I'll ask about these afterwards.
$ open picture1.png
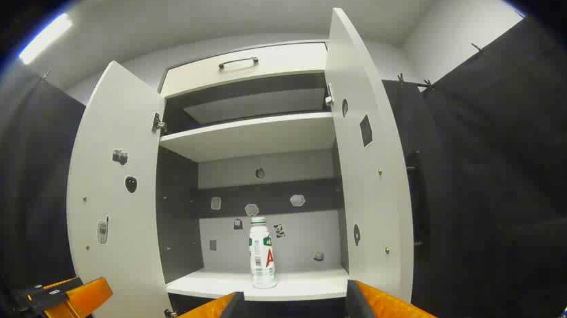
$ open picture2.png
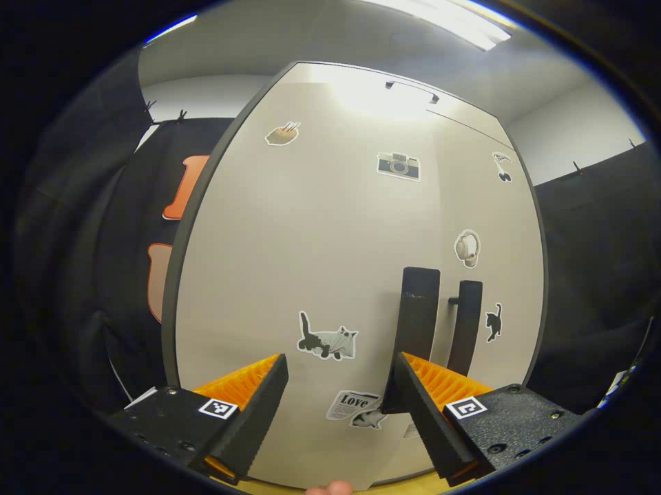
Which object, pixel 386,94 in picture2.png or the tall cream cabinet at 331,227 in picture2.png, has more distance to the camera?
Farther: pixel 386,94 in picture2.png
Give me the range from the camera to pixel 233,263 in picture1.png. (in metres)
Roughly 0.748 m from the viewpoint.
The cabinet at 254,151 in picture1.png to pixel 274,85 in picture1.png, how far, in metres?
0.277 m or so.
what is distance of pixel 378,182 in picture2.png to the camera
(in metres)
Roughly 0.232 m from the viewpoint.
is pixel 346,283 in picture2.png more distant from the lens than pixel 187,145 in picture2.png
No
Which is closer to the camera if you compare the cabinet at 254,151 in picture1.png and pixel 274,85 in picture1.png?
It looks like pixel 274,85 in picture1.png is nearer.
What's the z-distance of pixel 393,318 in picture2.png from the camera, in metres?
Estimated at 0.190 m.
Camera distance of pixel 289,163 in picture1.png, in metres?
0.862 m or so.
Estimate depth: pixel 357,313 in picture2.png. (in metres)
Around 0.190 m.
